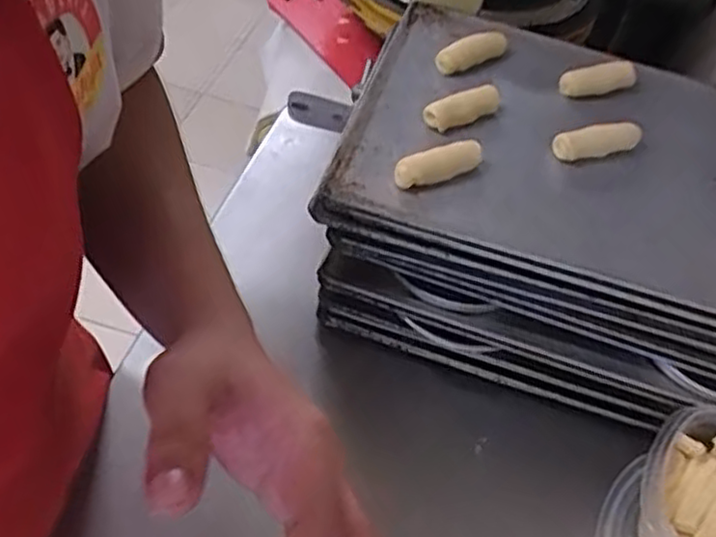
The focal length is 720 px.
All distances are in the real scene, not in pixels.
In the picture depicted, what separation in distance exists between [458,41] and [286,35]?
1.775ft

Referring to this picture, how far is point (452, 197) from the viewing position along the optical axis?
0.602 meters

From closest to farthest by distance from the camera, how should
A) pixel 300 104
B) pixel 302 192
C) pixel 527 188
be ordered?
pixel 527 188 → pixel 302 192 → pixel 300 104

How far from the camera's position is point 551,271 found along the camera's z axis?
57.3 cm

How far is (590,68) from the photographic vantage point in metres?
0.743

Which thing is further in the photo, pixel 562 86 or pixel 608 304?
pixel 562 86

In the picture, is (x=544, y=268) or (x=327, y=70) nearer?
(x=544, y=268)

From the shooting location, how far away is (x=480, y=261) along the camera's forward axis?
580 mm

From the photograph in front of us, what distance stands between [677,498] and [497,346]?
18.4cm

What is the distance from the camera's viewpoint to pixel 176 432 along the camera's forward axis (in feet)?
0.911

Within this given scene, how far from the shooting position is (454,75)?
0.736 metres

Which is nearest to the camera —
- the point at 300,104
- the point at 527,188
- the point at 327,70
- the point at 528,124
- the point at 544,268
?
the point at 544,268

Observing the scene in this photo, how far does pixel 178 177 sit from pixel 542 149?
0.383 meters

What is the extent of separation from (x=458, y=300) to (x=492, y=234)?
7.1cm

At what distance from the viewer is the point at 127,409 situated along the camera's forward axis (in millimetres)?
626

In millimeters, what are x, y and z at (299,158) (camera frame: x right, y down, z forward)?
(-71, -134, 876)

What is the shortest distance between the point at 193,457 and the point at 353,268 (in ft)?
1.293

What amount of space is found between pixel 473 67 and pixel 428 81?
61 mm

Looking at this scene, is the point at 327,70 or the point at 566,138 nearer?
the point at 566,138

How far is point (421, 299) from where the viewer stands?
63.0 cm

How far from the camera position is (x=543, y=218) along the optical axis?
0.602 meters

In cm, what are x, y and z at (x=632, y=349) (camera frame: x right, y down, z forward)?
(23.2, 6.8, 60.8)

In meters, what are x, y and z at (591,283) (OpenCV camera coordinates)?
(0.184, 0.012, 0.566)
